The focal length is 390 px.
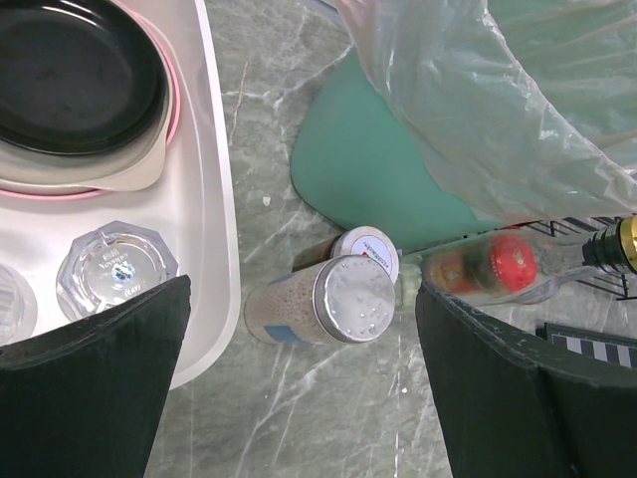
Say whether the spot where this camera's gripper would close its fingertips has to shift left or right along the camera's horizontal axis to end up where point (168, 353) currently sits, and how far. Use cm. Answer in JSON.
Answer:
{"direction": "left", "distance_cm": 4.3}

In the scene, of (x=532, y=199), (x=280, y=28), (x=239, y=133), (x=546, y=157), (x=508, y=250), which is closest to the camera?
(x=546, y=157)

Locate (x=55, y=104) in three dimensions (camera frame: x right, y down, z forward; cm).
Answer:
(-20.2, -10.6, 29.7)

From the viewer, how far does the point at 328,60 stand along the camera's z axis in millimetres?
484

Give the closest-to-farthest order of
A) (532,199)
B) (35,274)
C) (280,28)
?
(532,199) → (35,274) → (280,28)

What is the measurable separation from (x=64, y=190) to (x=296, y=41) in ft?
1.035

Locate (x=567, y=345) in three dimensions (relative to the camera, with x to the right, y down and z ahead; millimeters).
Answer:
(369, 153, 568)

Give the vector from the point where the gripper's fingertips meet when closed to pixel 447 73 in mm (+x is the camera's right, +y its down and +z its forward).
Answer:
(78, -111, 66)

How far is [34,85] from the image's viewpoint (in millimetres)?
292

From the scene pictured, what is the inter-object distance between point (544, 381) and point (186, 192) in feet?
1.072

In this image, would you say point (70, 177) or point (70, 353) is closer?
point (70, 353)

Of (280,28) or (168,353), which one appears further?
(280,28)

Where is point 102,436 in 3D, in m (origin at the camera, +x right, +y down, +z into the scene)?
(-0.050, 0.046, 0.090)

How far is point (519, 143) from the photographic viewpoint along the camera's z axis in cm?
21.7

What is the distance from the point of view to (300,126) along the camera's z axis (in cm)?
44.3

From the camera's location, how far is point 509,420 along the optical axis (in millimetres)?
76

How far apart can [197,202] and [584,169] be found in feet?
0.918

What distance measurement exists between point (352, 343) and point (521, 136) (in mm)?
155

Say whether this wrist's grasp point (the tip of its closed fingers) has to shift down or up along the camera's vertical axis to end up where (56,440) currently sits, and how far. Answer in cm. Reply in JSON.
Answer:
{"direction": "down", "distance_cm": 2.1}

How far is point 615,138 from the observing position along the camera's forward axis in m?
0.290

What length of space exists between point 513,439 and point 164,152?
12.44 inches

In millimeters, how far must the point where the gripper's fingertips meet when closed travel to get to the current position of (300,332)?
135

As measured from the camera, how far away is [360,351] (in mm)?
417

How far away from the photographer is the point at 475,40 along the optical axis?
0.196m

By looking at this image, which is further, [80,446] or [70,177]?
[70,177]

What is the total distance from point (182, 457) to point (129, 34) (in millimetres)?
353

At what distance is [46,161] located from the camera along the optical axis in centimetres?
28.6
